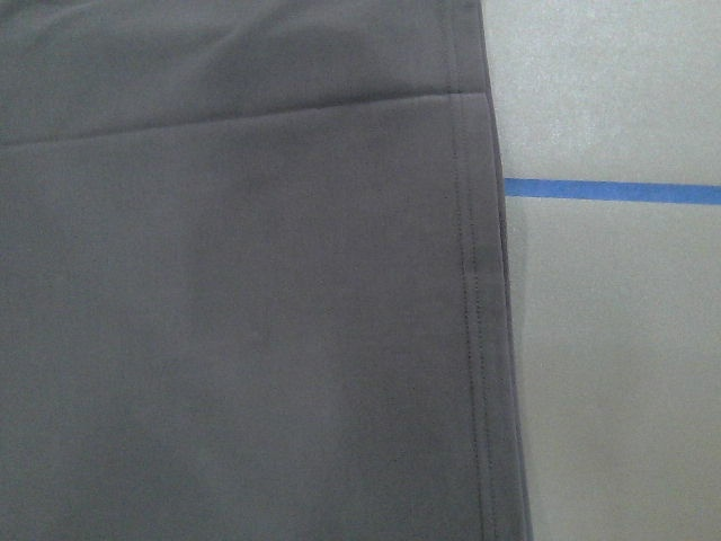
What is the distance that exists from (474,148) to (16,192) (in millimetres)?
282

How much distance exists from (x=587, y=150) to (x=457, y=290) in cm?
10.2

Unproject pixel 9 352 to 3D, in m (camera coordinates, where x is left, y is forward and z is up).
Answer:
(0.211, 0.311, -0.050)

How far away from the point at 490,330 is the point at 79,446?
0.238 m

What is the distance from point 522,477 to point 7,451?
28.9 centimetres

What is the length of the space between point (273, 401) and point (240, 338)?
39mm

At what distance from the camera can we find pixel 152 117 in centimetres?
31.9

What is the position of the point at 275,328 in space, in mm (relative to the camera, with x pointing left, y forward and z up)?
(47, 285, -33)

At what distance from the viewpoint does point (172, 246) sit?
304mm

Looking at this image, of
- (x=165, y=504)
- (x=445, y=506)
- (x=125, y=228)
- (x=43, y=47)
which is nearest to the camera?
(x=445, y=506)

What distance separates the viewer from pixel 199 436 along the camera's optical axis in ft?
0.936

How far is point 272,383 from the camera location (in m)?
0.281

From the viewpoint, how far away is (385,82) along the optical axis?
29.4 cm

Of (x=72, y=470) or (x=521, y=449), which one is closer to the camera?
(x=521, y=449)

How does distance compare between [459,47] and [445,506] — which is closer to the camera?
[445,506]

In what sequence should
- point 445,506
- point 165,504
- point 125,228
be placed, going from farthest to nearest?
1. point 125,228
2. point 165,504
3. point 445,506

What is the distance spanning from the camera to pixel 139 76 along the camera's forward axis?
32.5 cm

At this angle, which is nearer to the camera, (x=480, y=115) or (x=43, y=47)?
(x=480, y=115)

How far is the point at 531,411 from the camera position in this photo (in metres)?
0.263

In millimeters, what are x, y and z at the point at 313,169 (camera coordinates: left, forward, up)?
(27, 295, 56)

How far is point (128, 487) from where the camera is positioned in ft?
0.941

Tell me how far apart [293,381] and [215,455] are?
0.059m

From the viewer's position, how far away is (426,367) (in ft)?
0.887
